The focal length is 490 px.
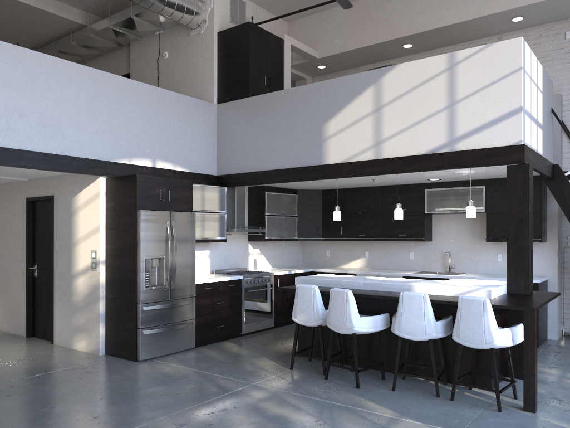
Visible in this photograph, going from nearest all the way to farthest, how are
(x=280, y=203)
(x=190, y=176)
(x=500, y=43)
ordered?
(x=500, y=43), (x=190, y=176), (x=280, y=203)

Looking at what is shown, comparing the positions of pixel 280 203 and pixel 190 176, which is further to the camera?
pixel 280 203

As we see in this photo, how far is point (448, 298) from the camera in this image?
15.2 feet

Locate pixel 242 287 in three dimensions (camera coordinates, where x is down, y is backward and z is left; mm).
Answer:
(946, -7118, 614)

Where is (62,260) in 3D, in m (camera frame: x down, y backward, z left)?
(0.52, -6.57, 2.97)

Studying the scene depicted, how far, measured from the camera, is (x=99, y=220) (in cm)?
605

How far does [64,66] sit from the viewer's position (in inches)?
225

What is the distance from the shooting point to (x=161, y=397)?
445cm

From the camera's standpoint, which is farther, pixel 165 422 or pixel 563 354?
pixel 563 354

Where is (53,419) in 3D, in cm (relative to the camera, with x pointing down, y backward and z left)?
(157, -393, 185)

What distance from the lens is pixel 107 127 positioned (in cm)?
614

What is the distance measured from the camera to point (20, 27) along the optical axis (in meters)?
8.88

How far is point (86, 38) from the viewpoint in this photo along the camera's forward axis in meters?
8.75

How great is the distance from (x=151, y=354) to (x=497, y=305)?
383 centimetres

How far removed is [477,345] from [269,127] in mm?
4162

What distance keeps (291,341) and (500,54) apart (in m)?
4.34

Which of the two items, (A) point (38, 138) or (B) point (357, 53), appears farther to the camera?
(B) point (357, 53)

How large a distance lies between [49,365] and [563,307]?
22.7ft

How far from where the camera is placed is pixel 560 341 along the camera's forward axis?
6792mm

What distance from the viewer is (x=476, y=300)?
420 centimetres

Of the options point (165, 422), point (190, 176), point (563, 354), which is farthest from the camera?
point (190, 176)

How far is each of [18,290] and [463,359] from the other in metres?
6.22

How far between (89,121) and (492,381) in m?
5.26
